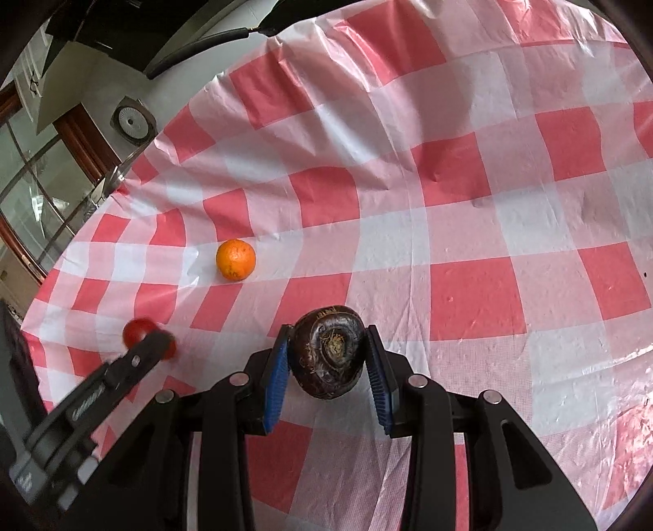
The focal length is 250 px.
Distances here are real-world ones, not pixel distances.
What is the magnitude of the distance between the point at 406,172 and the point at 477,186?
59 mm

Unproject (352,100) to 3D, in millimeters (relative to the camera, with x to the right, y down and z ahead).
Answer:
(16, -116, 141)

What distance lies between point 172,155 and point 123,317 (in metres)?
0.205

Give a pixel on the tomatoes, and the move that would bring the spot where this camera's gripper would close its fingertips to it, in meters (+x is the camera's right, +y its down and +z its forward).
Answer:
[136,330], offset (-0.151, 0.010, 0.021)

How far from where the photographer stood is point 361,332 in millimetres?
113

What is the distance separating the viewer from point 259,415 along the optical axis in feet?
0.208

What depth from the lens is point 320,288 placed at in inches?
7.35

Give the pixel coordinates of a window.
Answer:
(36, 204)

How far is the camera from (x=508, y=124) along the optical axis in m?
0.119

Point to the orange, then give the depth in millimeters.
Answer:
(236, 260), 220 millimeters

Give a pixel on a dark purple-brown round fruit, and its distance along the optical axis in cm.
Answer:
(328, 351), 10.3 cm

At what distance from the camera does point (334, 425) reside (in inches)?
4.53

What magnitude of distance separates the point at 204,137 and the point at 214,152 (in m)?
0.019

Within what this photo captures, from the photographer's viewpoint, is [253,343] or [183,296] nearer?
[253,343]

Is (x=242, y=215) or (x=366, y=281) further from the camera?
(x=242, y=215)

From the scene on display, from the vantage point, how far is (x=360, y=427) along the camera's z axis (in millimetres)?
109

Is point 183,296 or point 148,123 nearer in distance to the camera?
point 183,296

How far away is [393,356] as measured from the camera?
0.303 ft

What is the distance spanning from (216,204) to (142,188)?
5.71 inches

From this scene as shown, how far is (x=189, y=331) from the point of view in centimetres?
22.5

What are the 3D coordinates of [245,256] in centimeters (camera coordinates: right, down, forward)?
(-7.7, -1.4, 22.5)
